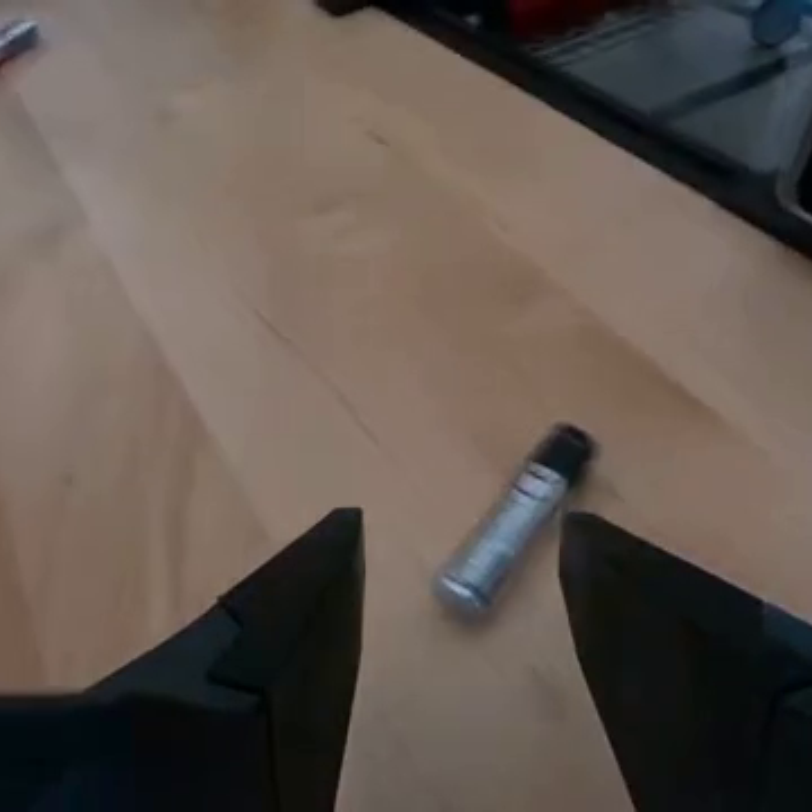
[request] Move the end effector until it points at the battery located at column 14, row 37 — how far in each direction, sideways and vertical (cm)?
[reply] left by 17.4 cm, then up by 10.2 cm
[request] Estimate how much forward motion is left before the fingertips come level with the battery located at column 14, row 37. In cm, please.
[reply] 25.1 cm
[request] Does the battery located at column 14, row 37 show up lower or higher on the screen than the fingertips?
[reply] higher
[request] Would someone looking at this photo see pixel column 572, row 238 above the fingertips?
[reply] yes
